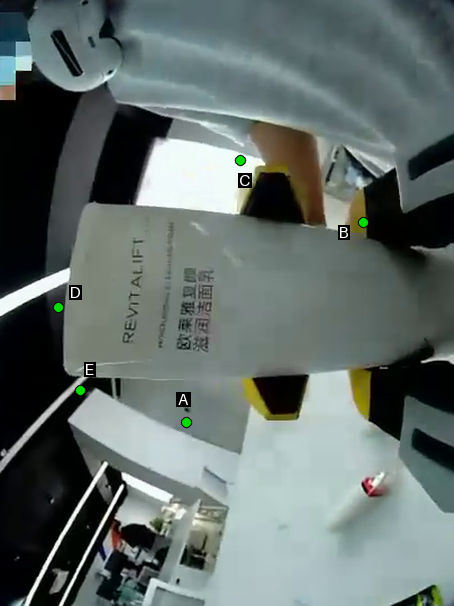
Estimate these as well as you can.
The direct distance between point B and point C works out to 263 centimetres.
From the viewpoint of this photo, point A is 345 centimetres away.
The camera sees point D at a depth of 226 centimetres.
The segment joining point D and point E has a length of 124 centimetres.
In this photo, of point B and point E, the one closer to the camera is point B.
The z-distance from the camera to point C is 224 centimetres.
